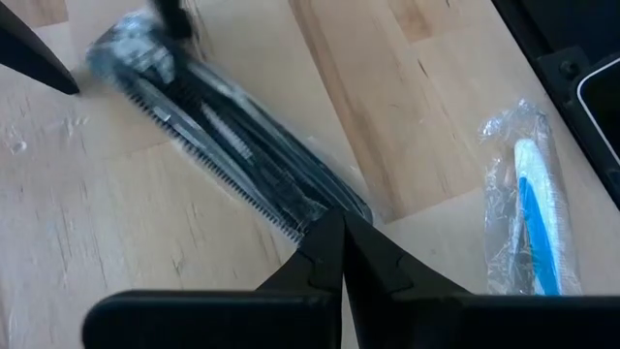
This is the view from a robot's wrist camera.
Taking depth into account, what's the distance between the spot at (181, 106) and the spot at (294, 101)?
52 mm
Depth of the spot at (530, 93) from the viewer?
164 mm
What's the distance from my viewpoint to the spot at (442, 150)?
156 mm
